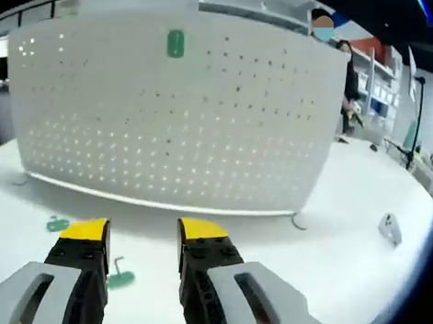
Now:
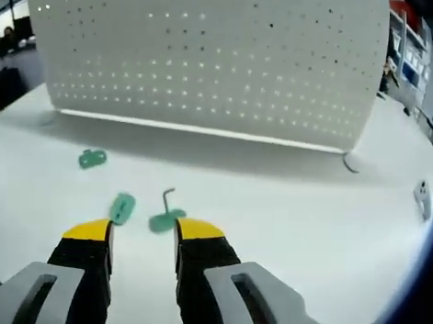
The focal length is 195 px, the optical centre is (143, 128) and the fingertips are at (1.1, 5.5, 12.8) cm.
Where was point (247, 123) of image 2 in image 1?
[202, 193]
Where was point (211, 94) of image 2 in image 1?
[168, 169]
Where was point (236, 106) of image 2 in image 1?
[191, 178]
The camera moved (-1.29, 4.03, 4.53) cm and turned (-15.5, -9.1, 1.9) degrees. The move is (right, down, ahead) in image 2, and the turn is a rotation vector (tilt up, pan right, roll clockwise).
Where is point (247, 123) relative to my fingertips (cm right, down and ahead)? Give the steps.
Same point in image 1: (202, 193)
Lens distortion: too large to triangulate
Estimated depth ~ 30.4 cm
Right of the camera ~ 18.1 cm
Down from the camera ~ -0.9 cm
From the fingertips = (right, down, depth) - fingertips = (18.1, -0.9, 30.4) - (1.1, 5.5, 12.8) = (17.0, -6.4, 17.6) cm
Between the fingers? no
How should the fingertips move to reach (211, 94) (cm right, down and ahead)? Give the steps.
Same point in image 1: (168, 169)
Lens distortion: too large to triangulate
Estimated depth ~ 29.9 cm
Right of the camera ~ 11.1 cm
Down from the camera ~ -5.6 cm
From the fingertips = (right, down, depth) - fingertips = (11.1, -5.6, 29.9) - (1.1, 5.5, 12.8) = (10.0, -11.1, 17.1) cm
Between the fingers? no
